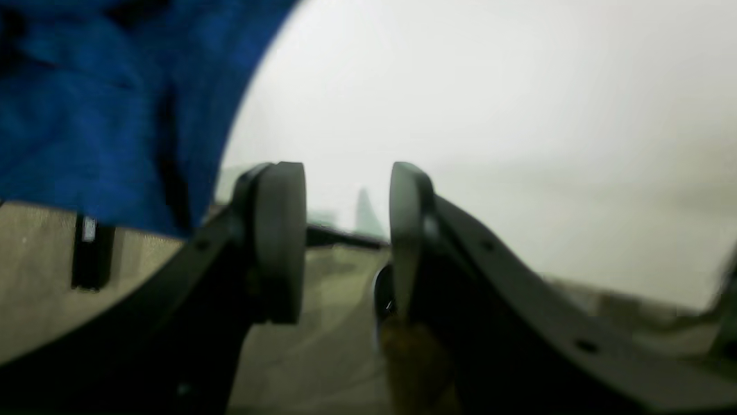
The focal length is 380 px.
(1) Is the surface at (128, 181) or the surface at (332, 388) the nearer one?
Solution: the surface at (128, 181)
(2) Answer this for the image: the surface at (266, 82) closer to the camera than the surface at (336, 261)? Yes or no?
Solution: yes
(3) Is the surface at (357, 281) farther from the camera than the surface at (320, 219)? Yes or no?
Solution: yes
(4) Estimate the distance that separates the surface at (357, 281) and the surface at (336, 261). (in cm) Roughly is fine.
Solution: about 7 cm
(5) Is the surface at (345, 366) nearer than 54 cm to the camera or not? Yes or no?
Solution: no
